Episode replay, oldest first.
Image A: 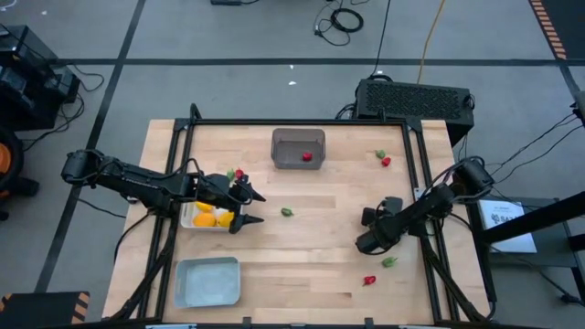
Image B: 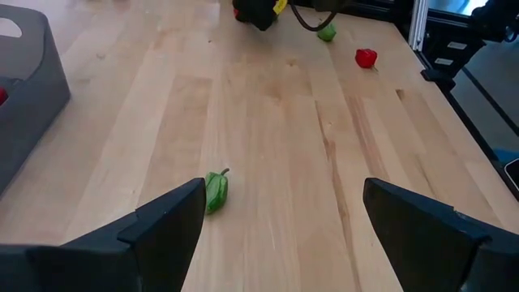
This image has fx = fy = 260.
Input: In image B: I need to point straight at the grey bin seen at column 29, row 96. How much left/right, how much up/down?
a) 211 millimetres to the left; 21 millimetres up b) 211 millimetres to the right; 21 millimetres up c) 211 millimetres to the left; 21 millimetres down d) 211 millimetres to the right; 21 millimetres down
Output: a)
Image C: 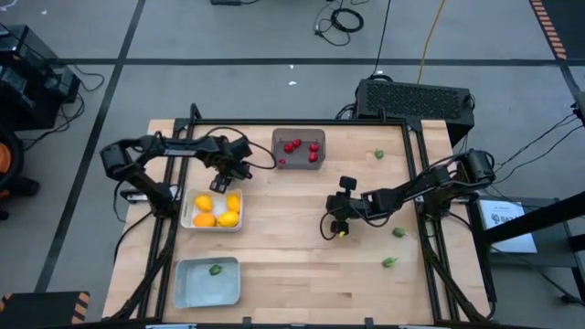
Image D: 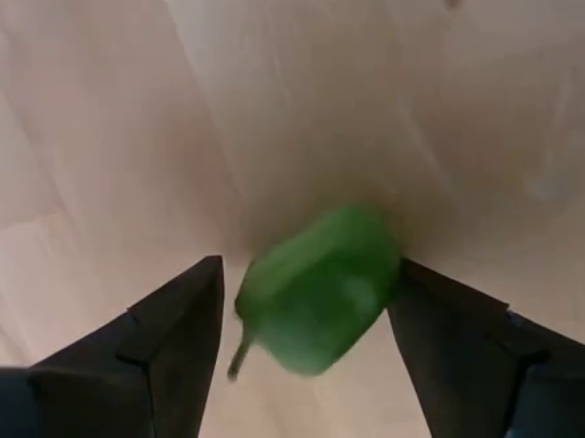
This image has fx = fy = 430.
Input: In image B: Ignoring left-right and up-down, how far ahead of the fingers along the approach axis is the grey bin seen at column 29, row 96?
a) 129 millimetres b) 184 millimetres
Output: a)
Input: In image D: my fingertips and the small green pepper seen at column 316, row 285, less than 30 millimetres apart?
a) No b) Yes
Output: b)
